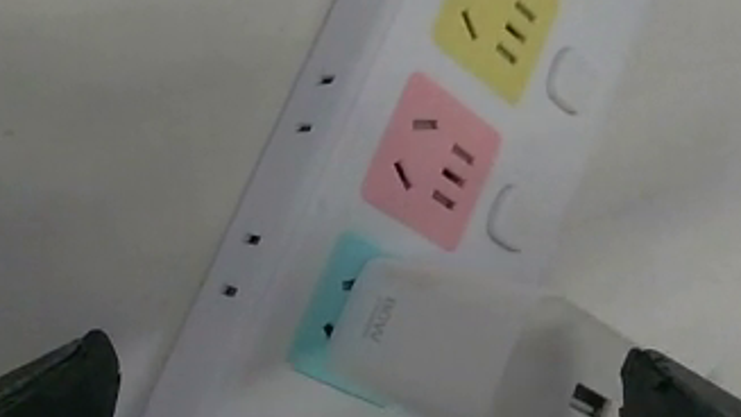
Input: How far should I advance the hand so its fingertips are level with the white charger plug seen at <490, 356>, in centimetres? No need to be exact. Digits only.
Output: 1
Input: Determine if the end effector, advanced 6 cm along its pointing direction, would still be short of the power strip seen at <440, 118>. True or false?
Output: True.
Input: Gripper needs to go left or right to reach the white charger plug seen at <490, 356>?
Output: right
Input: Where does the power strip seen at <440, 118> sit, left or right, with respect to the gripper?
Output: right
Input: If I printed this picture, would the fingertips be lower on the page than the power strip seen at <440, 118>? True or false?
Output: True.
